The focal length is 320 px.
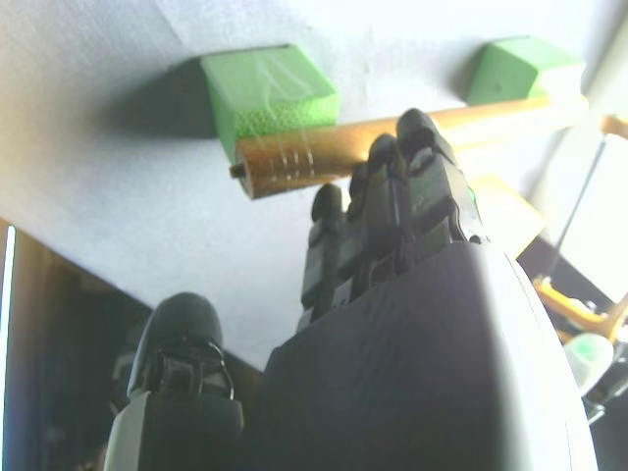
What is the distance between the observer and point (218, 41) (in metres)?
0.189

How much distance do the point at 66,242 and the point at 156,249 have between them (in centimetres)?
6.2

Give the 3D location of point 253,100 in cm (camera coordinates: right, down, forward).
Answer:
(-4.2, -7.6, 16.3)

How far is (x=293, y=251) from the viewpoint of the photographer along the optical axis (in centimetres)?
37.4

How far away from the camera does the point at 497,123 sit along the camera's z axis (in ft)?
0.724

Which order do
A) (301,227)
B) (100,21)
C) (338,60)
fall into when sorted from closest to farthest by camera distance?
(100,21), (338,60), (301,227)

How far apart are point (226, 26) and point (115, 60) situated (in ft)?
0.208

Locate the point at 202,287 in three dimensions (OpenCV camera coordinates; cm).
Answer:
(-14.0, 3.8, 34.0)

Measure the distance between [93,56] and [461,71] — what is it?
0.930 feet

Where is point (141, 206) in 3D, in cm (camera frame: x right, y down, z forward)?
(-14.7, -3.3, 24.4)

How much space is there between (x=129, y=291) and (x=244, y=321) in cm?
16.0

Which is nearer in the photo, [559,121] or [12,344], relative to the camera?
[559,121]

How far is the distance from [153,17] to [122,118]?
6.1 centimetres

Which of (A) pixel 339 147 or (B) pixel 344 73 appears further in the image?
(B) pixel 344 73

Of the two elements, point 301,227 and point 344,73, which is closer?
point 344,73

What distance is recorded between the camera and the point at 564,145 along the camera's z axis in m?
0.516

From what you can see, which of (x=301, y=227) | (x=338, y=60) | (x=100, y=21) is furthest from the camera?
(x=301, y=227)

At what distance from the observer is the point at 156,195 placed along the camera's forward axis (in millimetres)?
243

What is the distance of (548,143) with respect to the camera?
0.494 m

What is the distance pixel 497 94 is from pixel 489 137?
0.361 feet

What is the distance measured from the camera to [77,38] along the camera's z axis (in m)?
0.159

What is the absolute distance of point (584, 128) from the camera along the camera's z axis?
47.9cm

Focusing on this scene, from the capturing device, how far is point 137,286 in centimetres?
29.6
